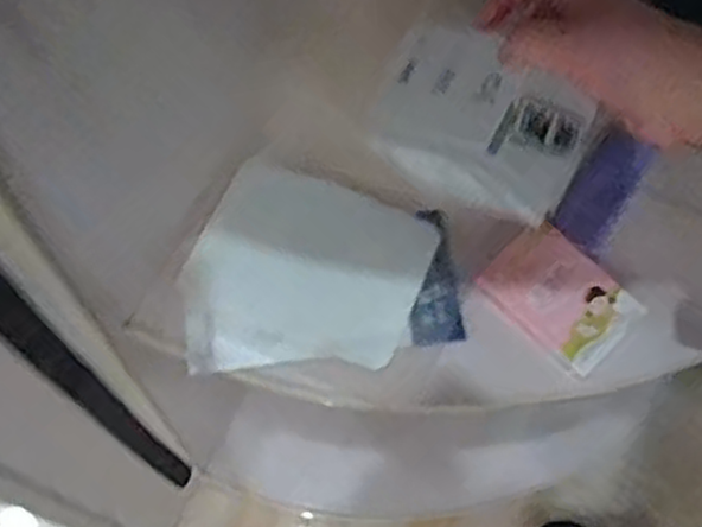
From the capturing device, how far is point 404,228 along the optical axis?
0.60 m

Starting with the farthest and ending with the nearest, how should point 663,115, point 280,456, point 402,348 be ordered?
point 280,456, point 402,348, point 663,115

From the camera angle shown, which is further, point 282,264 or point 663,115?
point 282,264

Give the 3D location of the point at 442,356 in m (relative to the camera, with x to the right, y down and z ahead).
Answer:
(0.061, 0.061, 0.569)

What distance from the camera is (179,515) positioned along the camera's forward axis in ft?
3.64

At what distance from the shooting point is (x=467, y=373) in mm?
568

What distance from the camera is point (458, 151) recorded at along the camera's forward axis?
437 mm

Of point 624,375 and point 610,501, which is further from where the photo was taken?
point 610,501

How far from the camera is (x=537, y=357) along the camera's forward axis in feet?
1.89

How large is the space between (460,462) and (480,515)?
7.3cm

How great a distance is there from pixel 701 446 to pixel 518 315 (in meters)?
0.73

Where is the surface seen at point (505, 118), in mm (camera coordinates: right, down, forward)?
(76, -71, 423)

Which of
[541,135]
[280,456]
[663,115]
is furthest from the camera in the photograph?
[280,456]

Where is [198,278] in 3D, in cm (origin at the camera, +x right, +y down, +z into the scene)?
(-10.1, 1.0, 57.2)

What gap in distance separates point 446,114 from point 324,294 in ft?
0.58

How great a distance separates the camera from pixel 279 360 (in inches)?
22.24

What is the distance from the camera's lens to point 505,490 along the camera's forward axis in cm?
114.1

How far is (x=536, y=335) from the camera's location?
57.9cm

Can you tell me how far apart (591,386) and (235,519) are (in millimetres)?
670

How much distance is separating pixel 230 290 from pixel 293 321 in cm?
4.6

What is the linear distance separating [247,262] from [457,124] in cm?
19.9

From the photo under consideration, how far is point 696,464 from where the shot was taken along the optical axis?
46.05 inches

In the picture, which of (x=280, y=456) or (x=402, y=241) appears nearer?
(x=402, y=241)
